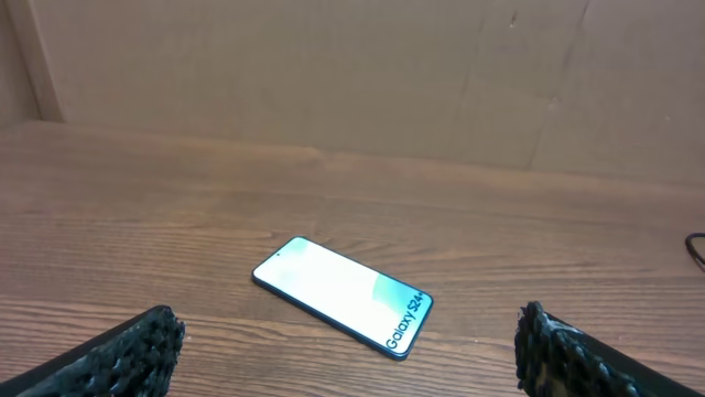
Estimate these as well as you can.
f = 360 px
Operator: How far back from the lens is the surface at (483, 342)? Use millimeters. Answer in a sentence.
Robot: Along the camera's viewing axis, the surface at (483, 342) is 298 millimetres out.
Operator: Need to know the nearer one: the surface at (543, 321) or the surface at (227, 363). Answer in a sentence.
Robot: Depth-wise, of the surface at (543, 321) and the surface at (227, 363), the nearer is the surface at (543, 321).
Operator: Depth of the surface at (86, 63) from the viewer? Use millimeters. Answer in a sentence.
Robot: Seen from the camera, the surface at (86, 63) lies at a depth of 570 millimetres.
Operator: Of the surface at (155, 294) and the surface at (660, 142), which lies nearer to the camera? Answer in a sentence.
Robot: Of the surface at (155, 294) and the surface at (660, 142), the lower depth value goes to the surface at (155, 294).
